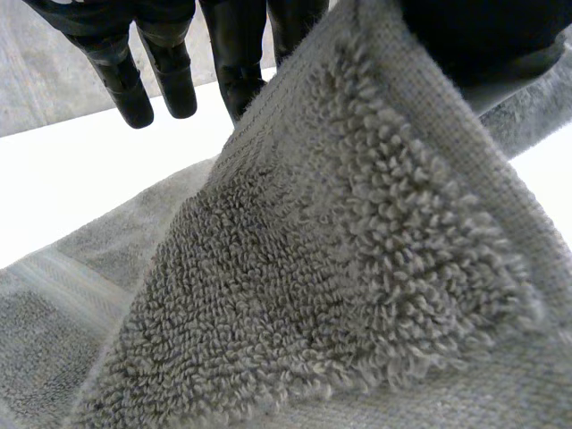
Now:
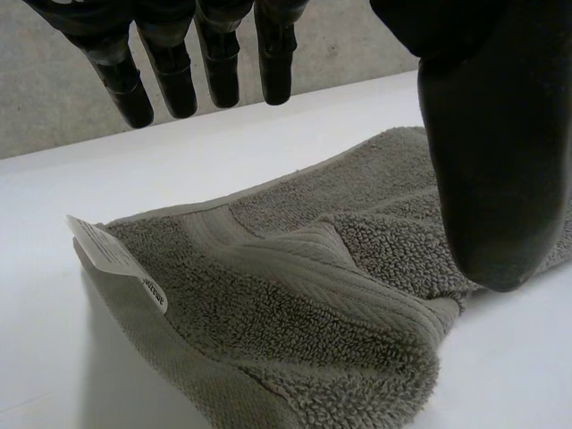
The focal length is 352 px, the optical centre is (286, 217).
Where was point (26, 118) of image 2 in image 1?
out of view
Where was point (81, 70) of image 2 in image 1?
out of view
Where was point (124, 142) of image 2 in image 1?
out of view
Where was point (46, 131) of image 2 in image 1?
out of view
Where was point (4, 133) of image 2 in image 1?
out of view
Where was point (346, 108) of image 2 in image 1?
[157, 124]
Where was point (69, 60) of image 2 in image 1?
out of view
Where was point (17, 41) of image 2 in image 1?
out of view
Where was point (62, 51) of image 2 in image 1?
out of view
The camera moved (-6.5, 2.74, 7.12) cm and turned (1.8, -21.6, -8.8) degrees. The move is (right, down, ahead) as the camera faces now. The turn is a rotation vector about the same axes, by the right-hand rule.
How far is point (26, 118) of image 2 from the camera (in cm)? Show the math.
Same point in image 1: out of view, so can't triangulate
Depth by eye: about 54.6 cm
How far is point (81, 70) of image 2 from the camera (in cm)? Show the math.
Same point in image 1: out of view, so can't triangulate
Depth by eye: about 55.3 cm
